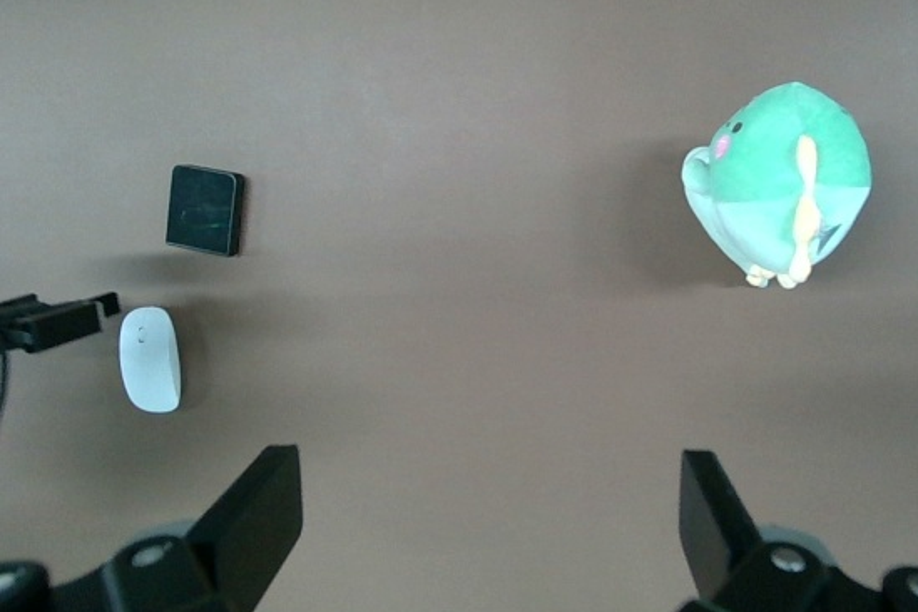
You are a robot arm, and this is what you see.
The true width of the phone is 0.078 m.
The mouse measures 0.064 m across.
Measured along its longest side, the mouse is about 0.114 m.
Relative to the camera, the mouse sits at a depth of 0.669 m.
